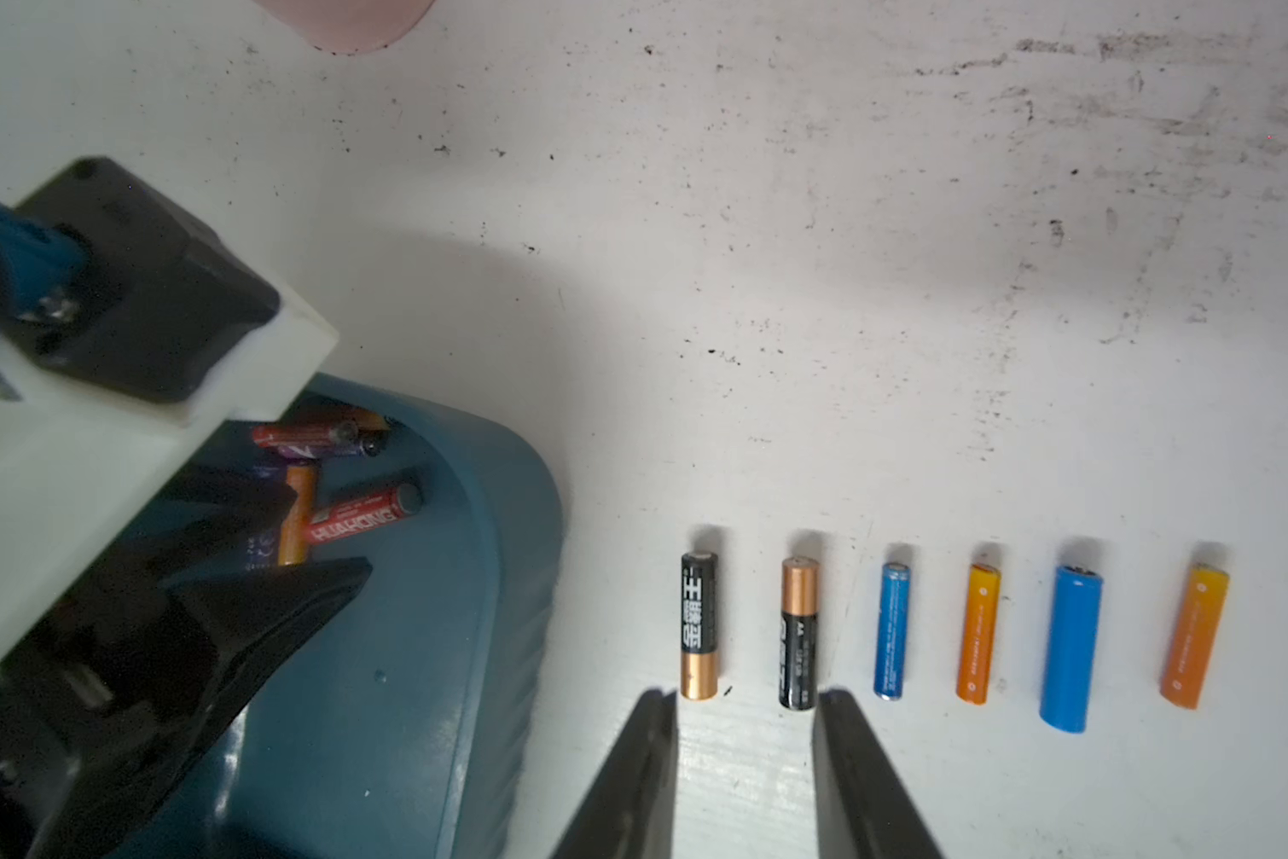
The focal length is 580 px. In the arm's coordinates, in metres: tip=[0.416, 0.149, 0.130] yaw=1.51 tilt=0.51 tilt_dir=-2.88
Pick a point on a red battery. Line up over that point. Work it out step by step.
Red battery: at (385, 507)
Going straight down, the gripper lands at: (790, 547)
Error right in the picture: about -0.161 m
Error up in the picture: about 0.010 m
Picture right, in the arm's axes = (cos(yaw), sin(yaw)) = (cos(1.51), sin(1.51)) = (0.061, 0.998)
Picture up, in the arm's axes = (-sin(yaw), cos(yaw)) = (-0.998, 0.061)
Move = error right * picture right + error up * picture up = -0.161 * (0.061, 0.998) + 0.010 * (-0.998, 0.061) = (-0.020, -0.160) m
New position = tip + move = (0.416, 0.149) + (-0.020, -0.160) = (0.396, -0.011) m
Distance to move = sqrt((-0.020)^2 + (-0.160)^2) = 0.161 m
Already lined up (within 0.02 m)? 0.161 >= 0.02, so no
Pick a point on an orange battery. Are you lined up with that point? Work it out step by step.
Orange battery: at (1204, 584)
Going straight down, the gripper lands at: (790, 547)
Error right in the picture: about 0.135 m
Error up in the picture: about -0.004 m
Picture right, in the arm's axes = (cos(yaw), sin(yaw)) = (cos(1.51), sin(1.51)) = (0.061, 0.998)
Picture up, in the arm's axes = (-sin(yaw), cos(yaw)) = (-0.998, 0.061)
Move = error right * picture right + error up * picture up = 0.135 * (0.061, 0.998) + (-0.004) * (-0.998, 0.061) = (0.012, 0.134) m
New position = tip + move = (0.416, 0.149) + (0.012, 0.134) = (0.428, 0.283) m
Distance to move = sqrt(0.012^2 + 0.134^2) = 0.135 m
Lined up (within 0.02 m)? 0.135 >= 0.02, so no
